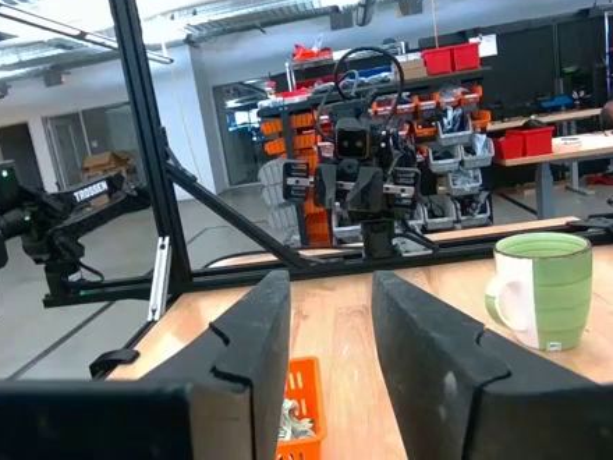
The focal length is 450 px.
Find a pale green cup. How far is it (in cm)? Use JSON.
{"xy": [538, 297], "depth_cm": 43.0}
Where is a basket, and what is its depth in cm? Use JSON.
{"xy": [303, 375], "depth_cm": 40.4}
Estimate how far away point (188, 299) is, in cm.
78.4
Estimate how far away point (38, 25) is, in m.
4.005
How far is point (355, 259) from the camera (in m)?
0.784
